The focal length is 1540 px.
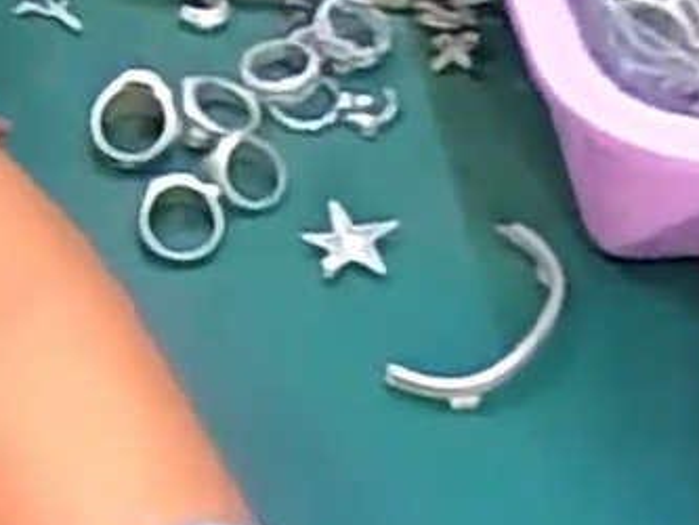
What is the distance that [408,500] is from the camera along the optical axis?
39.5 centimetres

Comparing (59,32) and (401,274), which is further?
(59,32)

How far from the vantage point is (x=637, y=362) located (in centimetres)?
41.9

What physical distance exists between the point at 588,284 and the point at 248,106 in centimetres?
11.0

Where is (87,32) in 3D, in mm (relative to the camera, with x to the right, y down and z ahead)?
(-80, -70, 465)

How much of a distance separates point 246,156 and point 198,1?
0.064m

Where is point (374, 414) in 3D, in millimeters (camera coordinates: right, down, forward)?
(6, 40, 401)

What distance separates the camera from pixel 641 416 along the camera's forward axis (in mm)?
411

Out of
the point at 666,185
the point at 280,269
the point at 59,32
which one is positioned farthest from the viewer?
the point at 59,32

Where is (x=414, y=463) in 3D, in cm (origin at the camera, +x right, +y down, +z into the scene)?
(1.6, 5.2, 39.8)

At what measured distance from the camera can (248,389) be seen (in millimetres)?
401

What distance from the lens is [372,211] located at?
432mm

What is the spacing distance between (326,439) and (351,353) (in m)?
0.024

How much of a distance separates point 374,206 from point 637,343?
0.080 meters

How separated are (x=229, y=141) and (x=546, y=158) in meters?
0.091

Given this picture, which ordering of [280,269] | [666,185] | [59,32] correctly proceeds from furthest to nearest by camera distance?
1. [59,32]
2. [280,269]
3. [666,185]

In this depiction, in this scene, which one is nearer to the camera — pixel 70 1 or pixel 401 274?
pixel 401 274

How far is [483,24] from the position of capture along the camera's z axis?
480mm

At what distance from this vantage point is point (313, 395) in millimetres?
402

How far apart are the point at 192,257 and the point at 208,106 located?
2.04 inches

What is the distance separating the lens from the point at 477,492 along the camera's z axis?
39.8cm

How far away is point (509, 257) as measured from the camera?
429mm

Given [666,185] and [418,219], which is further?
[418,219]
